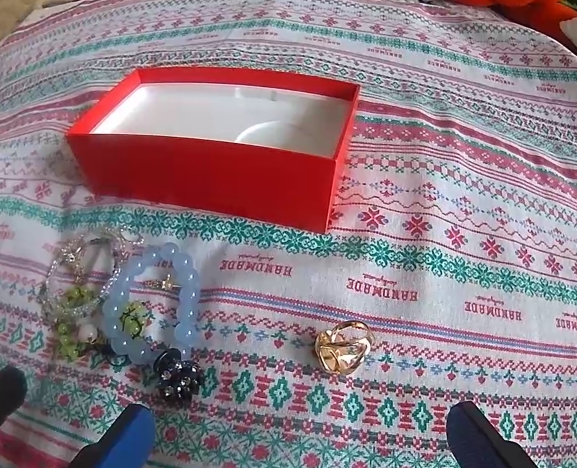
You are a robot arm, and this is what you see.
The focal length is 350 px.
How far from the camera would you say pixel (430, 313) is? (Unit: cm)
The camera is 17.7 centimetres from pixel (430, 313).
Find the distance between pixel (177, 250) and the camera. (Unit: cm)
Looks like 20.2 centimetres.
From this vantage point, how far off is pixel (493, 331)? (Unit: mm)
Maybe 171 millimetres.
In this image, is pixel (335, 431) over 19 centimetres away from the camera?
Nope.
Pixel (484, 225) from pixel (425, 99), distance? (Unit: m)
approx 0.154 metres
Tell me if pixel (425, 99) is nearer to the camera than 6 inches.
Nope.
